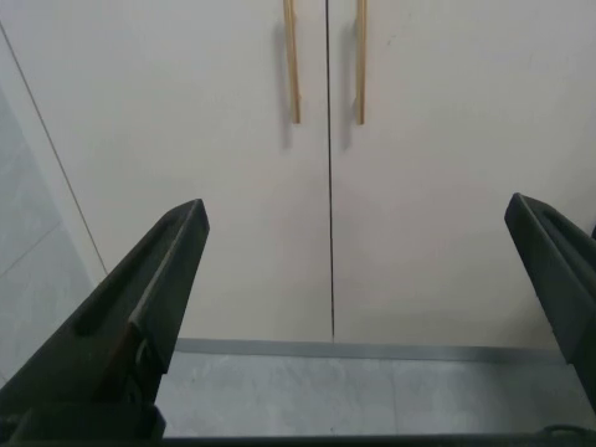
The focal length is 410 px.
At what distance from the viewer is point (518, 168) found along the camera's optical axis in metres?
0.56

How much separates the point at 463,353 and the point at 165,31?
783 mm

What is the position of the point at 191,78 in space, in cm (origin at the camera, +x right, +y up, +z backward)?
(-13.6, 18.8, -54.1)

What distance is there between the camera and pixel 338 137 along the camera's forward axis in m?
0.56

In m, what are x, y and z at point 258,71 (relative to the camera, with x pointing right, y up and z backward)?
(-0.049, 0.194, -0.525)

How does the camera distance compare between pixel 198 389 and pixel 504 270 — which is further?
pixel 198 389

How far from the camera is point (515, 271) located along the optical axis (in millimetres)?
655

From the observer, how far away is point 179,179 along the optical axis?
2.070 feet

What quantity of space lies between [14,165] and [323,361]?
65.5 cm

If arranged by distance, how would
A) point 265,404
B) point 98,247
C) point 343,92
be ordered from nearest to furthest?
point 343,92 → point 98,247 → point 265,404

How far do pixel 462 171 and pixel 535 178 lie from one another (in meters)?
0.11

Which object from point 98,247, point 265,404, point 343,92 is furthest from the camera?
point 265,404

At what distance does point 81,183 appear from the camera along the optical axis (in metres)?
0.65

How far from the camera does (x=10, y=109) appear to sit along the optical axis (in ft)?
1.96

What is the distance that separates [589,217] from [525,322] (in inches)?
9.31

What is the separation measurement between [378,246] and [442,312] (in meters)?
0.20

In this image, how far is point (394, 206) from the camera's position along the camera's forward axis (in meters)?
0.61

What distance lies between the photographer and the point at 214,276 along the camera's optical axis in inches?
28.94

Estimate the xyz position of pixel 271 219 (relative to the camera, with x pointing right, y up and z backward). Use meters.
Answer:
(-0.041, 0.007, -0.652)

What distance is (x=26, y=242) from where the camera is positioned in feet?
2.08

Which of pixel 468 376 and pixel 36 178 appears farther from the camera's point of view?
pixel 468 376

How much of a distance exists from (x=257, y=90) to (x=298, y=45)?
79 mm

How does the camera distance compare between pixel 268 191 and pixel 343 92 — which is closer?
pixel 343 92
